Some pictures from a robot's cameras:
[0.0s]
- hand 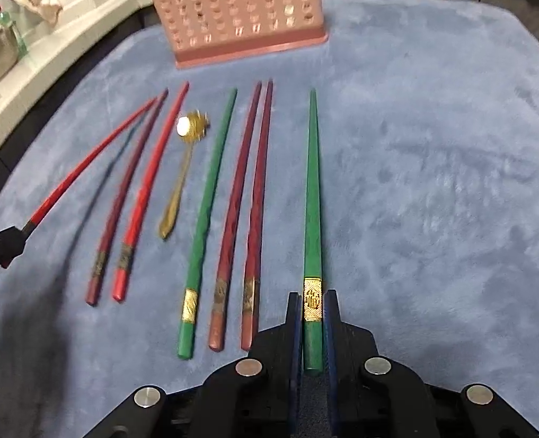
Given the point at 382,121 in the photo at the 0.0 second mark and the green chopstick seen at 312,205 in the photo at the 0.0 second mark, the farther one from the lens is the point at 382,121 in the photo at the 0.0 second mark.
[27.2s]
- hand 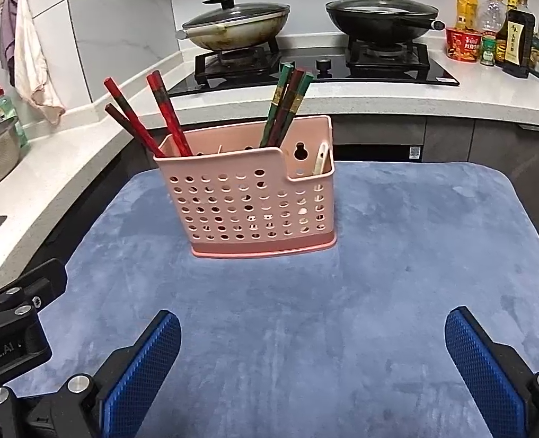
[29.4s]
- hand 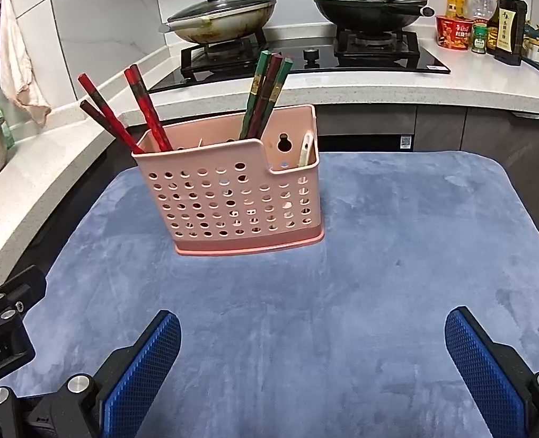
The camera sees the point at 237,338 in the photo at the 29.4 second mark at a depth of 305 mm.
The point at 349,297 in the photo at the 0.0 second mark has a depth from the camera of 162 mm.
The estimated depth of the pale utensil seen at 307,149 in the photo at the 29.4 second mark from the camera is 350 mm.
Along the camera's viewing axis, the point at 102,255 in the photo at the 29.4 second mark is 426 mm out.
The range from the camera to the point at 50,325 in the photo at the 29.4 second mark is 345 mm.
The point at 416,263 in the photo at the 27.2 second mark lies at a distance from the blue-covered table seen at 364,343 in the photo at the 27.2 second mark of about 121 mm.
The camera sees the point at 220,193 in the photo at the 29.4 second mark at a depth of 329 mm.
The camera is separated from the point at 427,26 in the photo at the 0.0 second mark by 318 mm.
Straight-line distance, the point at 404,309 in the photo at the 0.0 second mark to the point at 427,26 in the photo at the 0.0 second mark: 351 mm.
